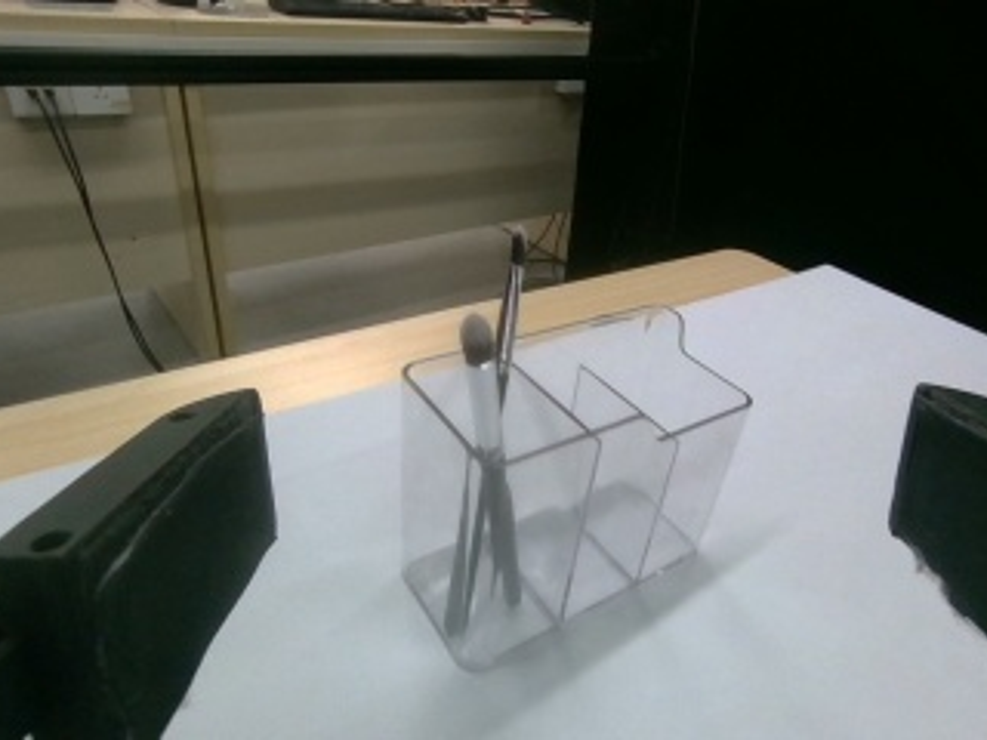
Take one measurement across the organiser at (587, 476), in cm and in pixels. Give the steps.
True span ≈ 16.0 cm
Edges: (417, 600), (683, 321)
Span in the image = √((683 − 417)² + (600 − 321)²) = 385 px
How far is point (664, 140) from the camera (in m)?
1.45
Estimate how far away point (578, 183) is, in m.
1.44
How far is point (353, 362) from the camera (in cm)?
45.3
